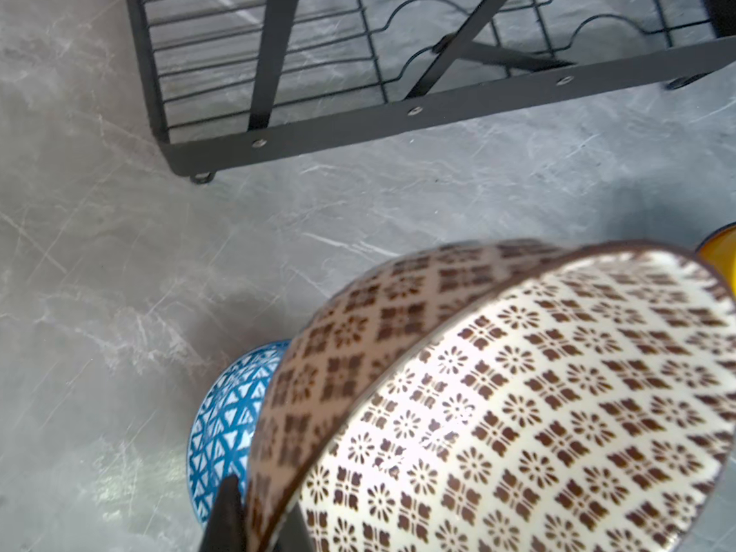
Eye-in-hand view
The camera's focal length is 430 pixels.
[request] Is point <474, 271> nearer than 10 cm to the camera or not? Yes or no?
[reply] yes
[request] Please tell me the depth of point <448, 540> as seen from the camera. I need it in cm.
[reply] approx. 14.6 cm
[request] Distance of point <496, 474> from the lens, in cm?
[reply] approx. 15.1 cm
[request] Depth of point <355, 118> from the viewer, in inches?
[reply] approx. 10.3 in
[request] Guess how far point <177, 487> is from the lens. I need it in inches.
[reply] approx. 10.2 in
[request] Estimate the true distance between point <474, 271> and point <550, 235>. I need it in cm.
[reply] approx. 29.3 cm
